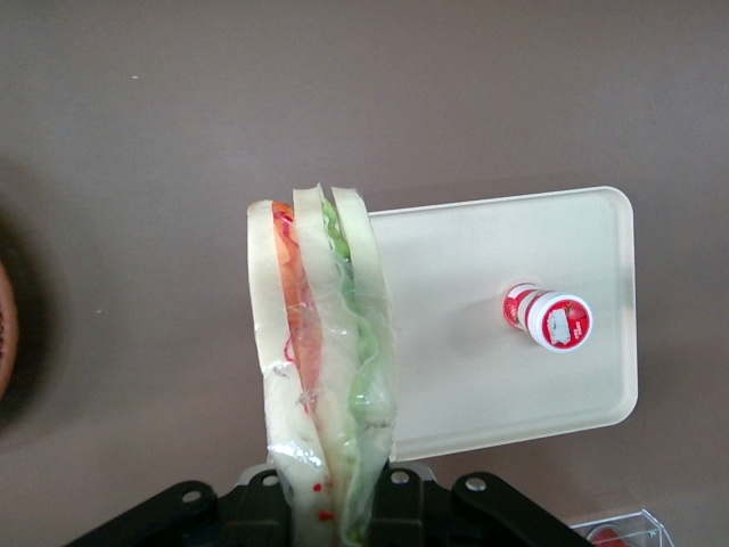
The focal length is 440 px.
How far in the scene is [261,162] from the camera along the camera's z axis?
42.4cm

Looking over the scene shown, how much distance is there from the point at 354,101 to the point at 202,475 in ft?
1.345

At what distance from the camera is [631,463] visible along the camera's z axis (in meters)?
0.519

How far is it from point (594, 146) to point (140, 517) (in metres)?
0.502

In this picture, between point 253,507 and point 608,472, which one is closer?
point 253,507

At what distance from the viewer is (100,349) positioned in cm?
42.9

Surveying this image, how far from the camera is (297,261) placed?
157 mm

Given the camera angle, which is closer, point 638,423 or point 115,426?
point 115,426

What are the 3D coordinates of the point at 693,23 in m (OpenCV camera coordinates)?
(0.335, -0.265, 0.455)

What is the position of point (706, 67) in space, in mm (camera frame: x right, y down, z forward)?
(357, -223, 464)

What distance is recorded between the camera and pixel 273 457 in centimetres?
12.4

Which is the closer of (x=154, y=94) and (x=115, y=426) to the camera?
(x=154, y=94)

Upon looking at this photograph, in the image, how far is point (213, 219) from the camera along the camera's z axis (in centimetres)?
42.6

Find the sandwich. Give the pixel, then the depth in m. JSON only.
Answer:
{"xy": [321, 362], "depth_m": 0.134}

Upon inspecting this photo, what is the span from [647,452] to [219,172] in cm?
57.3

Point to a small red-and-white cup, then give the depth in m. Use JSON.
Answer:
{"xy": [549, 318], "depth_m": 0.401}

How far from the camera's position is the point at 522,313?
42.7 cm

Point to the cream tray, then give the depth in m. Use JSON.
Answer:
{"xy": [478, 275], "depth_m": 0.461}

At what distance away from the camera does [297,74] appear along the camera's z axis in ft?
1.367

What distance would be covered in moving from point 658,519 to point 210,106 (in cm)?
68.7
